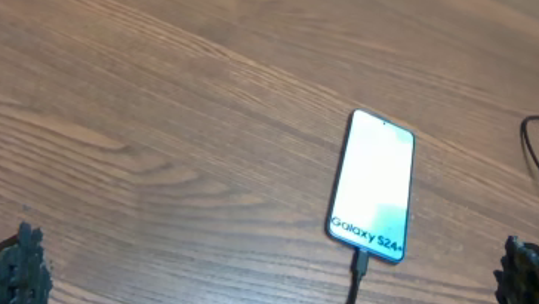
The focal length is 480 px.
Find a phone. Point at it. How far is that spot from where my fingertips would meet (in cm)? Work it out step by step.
Where the fingertips would meet: pixel (273, 261), depth ≈ 9.5 cm
Phone: pixel (367, 223), depth ≈ 44.1 cm
Ahead = object depth - fingertip depth = 44.1 - 9.5 = 34.6 cm
Right of the fingertips ≈ 8.3 cm
Down from the fingertips ≈ 8.7 cm
Straight-line distance = √(ahead² + right² + down²) = √(34.6² + 8.3² + 8.7²) = 36.6 cm
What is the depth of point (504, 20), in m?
0.787
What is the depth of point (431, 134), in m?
0.557
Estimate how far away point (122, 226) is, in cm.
37.4
